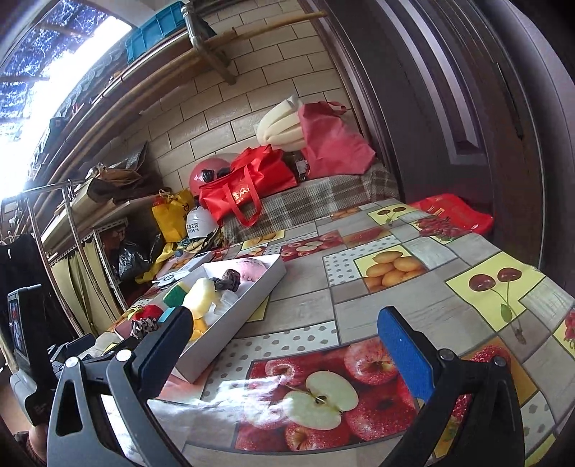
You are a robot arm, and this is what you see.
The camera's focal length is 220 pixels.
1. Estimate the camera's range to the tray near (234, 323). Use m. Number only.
0.293
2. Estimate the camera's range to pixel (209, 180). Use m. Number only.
0.961
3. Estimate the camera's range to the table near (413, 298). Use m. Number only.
0.238
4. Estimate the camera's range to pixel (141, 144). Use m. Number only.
1.123
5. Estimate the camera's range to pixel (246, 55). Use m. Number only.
0.942
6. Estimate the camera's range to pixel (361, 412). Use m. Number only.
0.133
